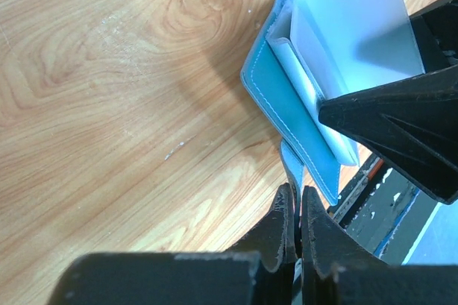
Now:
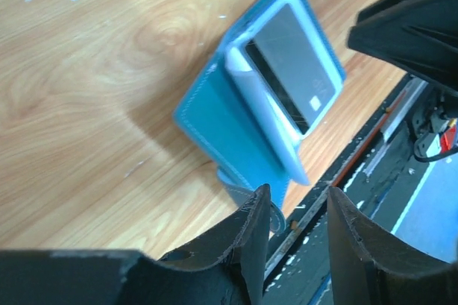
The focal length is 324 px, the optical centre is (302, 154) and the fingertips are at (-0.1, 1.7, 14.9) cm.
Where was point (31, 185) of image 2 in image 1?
[65, 164]
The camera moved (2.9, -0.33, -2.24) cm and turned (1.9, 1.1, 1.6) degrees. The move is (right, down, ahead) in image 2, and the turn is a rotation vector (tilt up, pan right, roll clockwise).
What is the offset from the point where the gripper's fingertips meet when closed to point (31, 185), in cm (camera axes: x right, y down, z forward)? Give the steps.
Match in image 1: (65, 164)
Lens distortion: small
Without the rotation = (65, 164) rotated by (-1.9, -1.1, -1.6) degrees = (55, 182)
Disparity in x = 55 - 31 = 24 px
Pixels from centre = 55 - 302 = -247 px
Depth = (focal length * move right - pixels from centre * move ahead) / disparity = (324 * 2.9 - (-247) * (-2.24)) / 24 = (939.6 - 553.28) / 24 = 386.32 / 24 = 16.1 cm
Right of the camera: about -13.7 cm
Down from the camera: about 1.5 cm
From the fingertips = (right, down, depth) - fingertips = (-13.7, 1.5, 16.1) - (-0.1, 1.7, 14.9) = (-13.6, -0.2, 1.2) cm
Between the fingers? no
